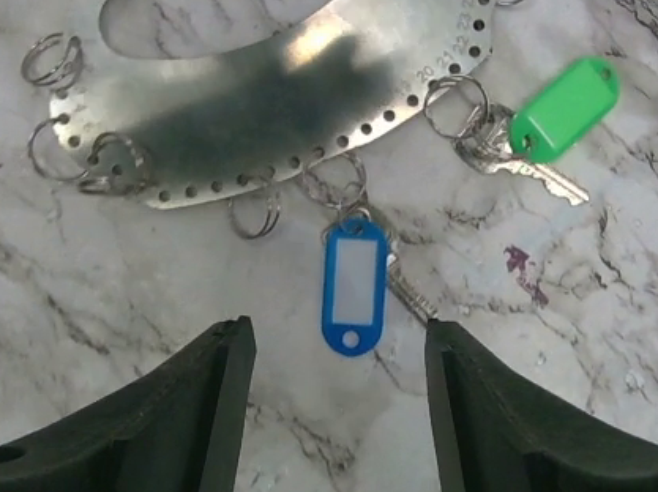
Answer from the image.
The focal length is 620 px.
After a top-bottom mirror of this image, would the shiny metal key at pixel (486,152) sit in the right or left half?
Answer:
right
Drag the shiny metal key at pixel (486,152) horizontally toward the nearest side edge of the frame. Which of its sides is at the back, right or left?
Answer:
left
